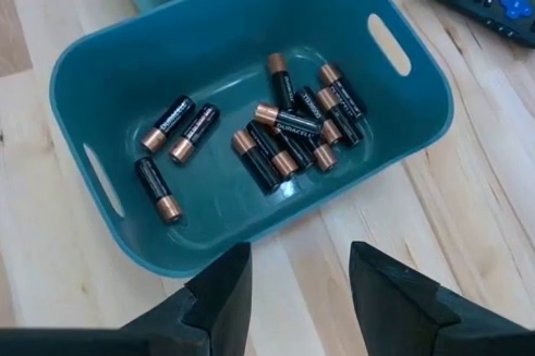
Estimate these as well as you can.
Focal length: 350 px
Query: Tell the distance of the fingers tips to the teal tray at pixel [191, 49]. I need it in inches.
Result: 7.4 in
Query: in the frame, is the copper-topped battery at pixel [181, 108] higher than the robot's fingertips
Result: yes
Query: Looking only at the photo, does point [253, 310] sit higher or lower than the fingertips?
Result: lower
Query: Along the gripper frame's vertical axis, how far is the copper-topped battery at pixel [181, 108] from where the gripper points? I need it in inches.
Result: up 1.1 in
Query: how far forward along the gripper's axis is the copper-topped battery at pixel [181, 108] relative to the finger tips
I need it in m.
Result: 0.168 m
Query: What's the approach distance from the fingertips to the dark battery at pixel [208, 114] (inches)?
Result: 6.6 in
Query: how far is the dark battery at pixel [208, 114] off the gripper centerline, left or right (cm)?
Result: left 5.2 cm
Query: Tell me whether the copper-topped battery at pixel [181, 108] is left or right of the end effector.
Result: left
